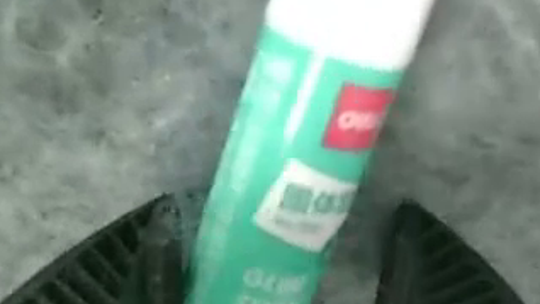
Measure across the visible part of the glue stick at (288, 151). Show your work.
True size ≈ 2.3 cm
Edges: (229, 131), (361, 177)
Apparent size = √((361 − 229)² + (177 − 131)²) = 140 px
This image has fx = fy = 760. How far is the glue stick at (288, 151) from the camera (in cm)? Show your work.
Depth = focal length × true size / apparent size = 760 × 2.3 / 140 = 12.5 cm
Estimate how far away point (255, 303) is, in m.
0.128
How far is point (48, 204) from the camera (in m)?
0.143
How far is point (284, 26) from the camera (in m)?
0.116
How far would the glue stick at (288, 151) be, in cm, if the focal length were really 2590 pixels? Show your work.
Depth = focal length × true size / apparent size = 2590 × 2.3 / 140 = 42.5 cm
